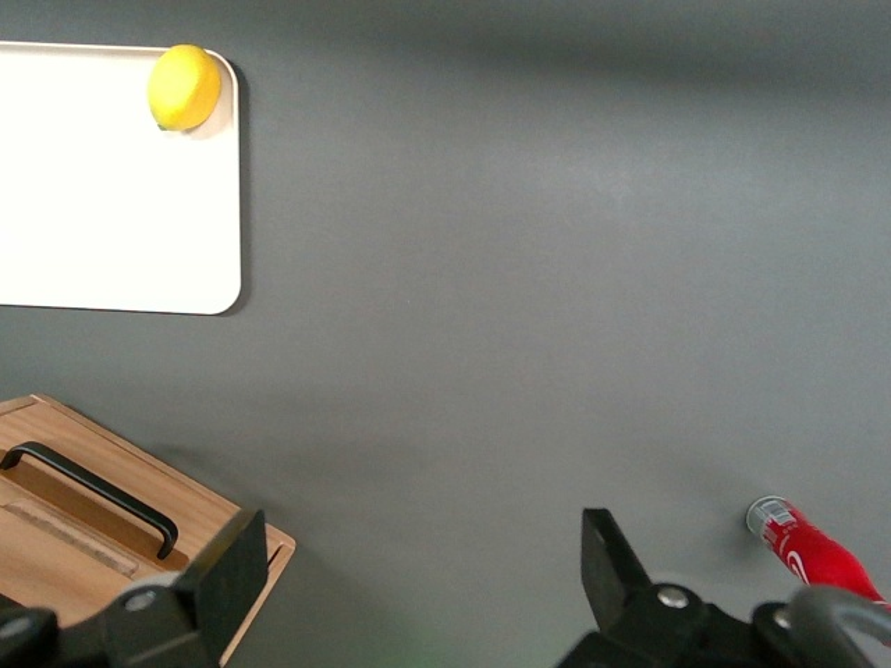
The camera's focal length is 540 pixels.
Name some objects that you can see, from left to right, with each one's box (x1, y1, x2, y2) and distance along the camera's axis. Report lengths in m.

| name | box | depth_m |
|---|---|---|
| white tray | [0, 42, 241, 315] | 0.552 |
| wooden box | [0, 395, 295, 664] | 0.409 |
| yellow lemon | [148, 45, 221, 131] | 0.491 |
| red soda can | [746, 495, 888, 605] | 0.498 |

